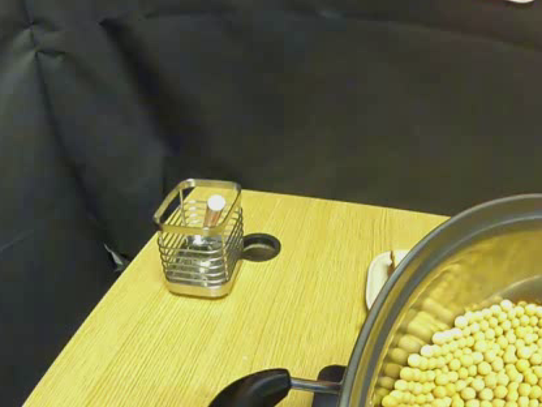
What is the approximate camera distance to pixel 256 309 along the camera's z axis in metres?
0.40

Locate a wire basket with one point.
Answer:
[201, 222]

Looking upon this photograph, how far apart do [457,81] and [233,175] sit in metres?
0.38

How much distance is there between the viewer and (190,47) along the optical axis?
56.0cm

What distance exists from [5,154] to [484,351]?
65.8 cm

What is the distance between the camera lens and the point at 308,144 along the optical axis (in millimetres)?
606

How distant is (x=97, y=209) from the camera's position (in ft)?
2.43

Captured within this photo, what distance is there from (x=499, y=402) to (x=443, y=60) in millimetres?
480

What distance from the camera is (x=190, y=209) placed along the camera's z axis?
0.41 m

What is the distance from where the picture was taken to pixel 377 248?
0.51 m

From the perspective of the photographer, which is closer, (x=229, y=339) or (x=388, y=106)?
(x=229, y=339)

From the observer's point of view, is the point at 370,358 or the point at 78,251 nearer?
the point at 370,358

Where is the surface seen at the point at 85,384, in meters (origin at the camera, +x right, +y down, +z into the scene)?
(-0.161, 0.169, 0.298)

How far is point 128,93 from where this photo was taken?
2.037 ft

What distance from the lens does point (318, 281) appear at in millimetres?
447

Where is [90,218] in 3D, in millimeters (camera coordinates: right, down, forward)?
(-346, 24, 746)

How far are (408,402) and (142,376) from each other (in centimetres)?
25.0
